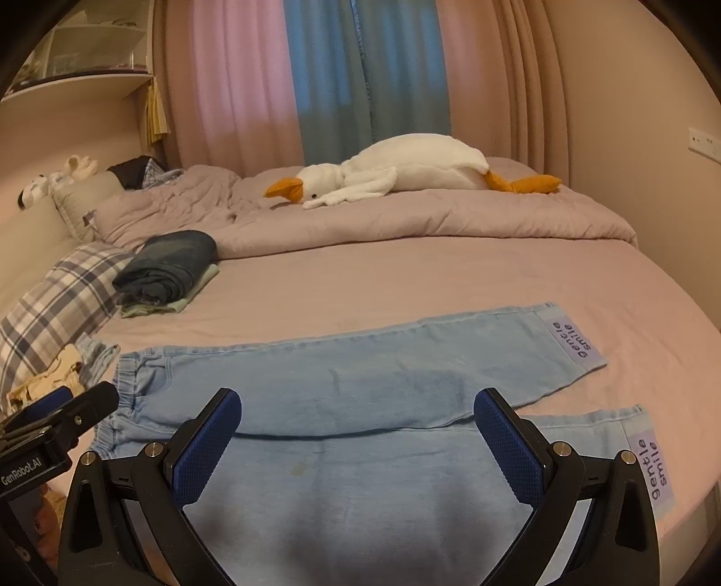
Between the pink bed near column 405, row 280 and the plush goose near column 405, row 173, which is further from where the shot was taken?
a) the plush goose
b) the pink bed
a
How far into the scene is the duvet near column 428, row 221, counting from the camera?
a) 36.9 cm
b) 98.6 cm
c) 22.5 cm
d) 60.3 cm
d
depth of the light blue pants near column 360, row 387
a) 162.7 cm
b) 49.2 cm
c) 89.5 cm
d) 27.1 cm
d
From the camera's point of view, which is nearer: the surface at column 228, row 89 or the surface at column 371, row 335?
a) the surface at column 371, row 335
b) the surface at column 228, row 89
a
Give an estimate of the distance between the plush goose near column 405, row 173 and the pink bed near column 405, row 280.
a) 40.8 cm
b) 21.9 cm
a
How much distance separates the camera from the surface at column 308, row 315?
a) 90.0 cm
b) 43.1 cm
b
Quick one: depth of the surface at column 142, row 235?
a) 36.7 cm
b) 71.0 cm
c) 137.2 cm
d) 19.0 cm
b
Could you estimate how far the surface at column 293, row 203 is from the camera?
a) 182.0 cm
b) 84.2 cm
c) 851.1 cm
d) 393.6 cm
b
